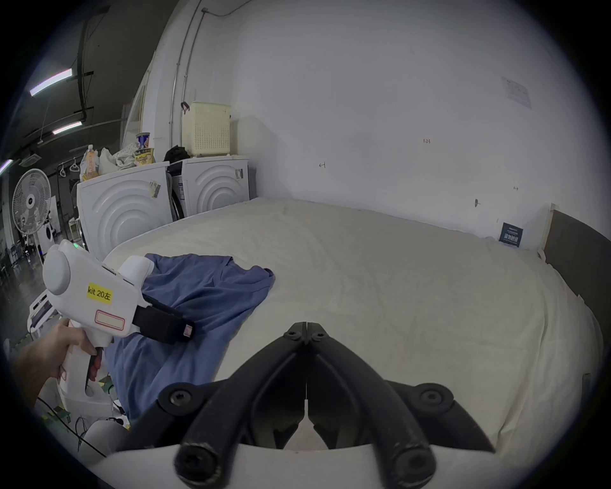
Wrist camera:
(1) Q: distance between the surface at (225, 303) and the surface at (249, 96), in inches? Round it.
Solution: 68
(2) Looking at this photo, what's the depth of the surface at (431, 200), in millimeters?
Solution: 843
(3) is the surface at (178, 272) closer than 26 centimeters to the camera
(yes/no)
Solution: No.
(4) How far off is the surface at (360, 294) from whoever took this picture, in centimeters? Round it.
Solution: 33
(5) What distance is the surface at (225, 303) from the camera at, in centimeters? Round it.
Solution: 29
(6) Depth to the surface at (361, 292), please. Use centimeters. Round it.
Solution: 34
